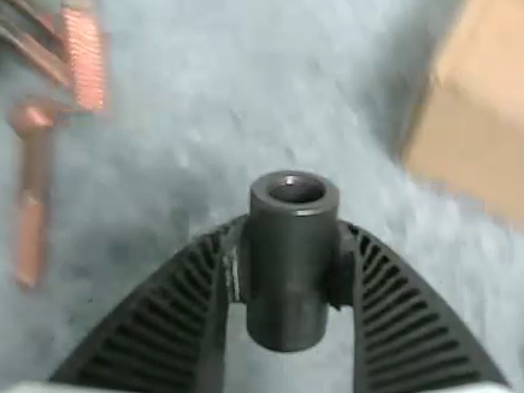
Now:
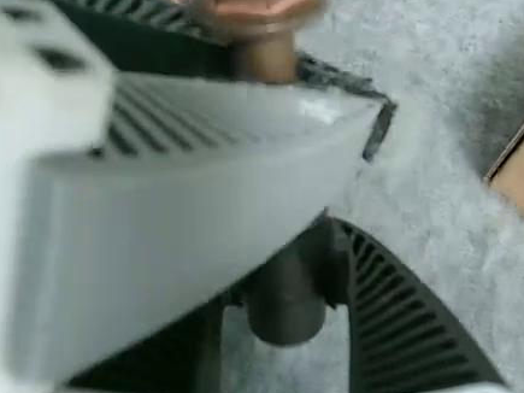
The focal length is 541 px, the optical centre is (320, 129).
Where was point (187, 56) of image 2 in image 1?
moved
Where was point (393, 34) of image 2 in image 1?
[288, 21]
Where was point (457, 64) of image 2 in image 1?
[356, 44]
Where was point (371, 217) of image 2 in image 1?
hidden
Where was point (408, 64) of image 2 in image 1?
[307, 51]
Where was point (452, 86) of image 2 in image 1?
[354, 67]
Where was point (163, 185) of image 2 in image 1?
moved
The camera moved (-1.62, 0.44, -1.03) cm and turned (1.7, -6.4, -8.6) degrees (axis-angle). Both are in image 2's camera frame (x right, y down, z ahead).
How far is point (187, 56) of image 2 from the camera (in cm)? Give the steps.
Match in image 1: it moved, so can't triangulate
Depth by eye ≈ 10.5 cm
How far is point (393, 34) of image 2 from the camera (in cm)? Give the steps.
Match in image 1: (288, 21)
Lens distortion: small
Corrected for the turn = (288, 21) rotated by (-1.7, 6.4, 8.6) degrees = (364, 38)
Disparity in x = 364 − 393 = -29 px
Pixels from centre = 364 − 320 = 44 px
Depth = (focal length × move right − pixels from centre × move ahead) / disparity = (541 × (-1.62) − 44 × (-1.03)) / (-29) = (-876.42 − (-45.32)) / (-29) = -831.1 / (-29) = 28.7 cm
